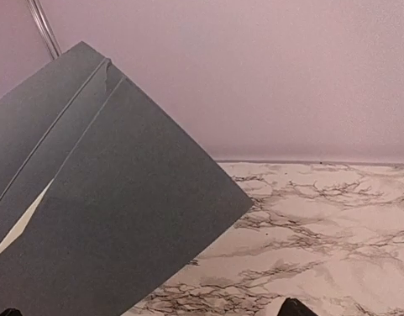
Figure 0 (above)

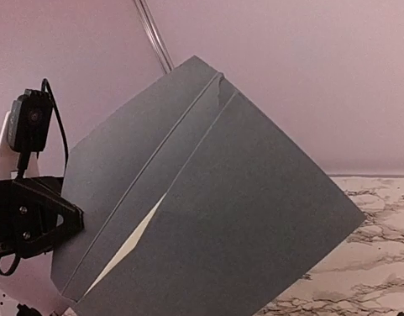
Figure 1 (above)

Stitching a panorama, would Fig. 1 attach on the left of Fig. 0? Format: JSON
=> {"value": "yes"}
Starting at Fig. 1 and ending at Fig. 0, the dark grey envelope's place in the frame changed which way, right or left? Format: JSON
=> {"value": "left"}
